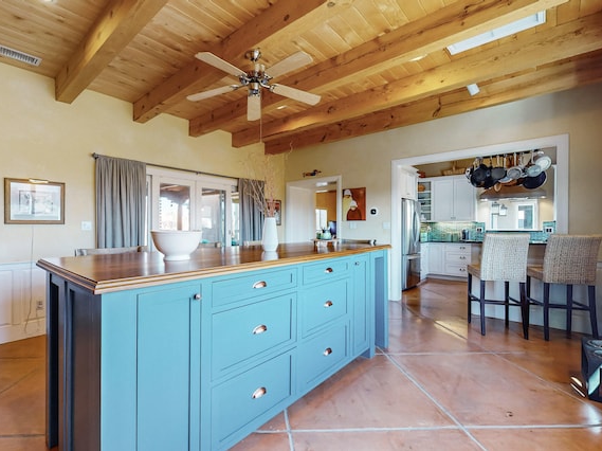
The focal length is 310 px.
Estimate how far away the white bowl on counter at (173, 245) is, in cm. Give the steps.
Edge pixels: (151, 239), (201, 239)
Actual span ≈ 24.9 cm
Apparent span = 201 - 151 = 50 px
Distance = focal length · actual span / apparent span = 310 · 24.9 / 50 = 154.4 cm
